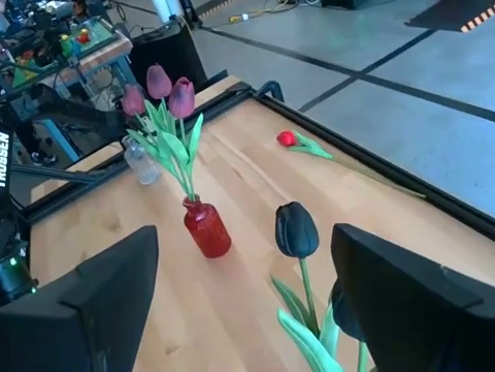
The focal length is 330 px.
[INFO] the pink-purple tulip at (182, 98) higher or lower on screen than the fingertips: higher
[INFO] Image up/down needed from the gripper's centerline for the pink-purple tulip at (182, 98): up
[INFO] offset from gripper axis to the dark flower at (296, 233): 5.8 cm to the right, 7.2 cm down
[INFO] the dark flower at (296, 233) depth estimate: 26.0 cm
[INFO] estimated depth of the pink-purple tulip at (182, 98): 38.3 cm
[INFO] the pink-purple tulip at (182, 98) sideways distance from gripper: 4.2 cm to the left
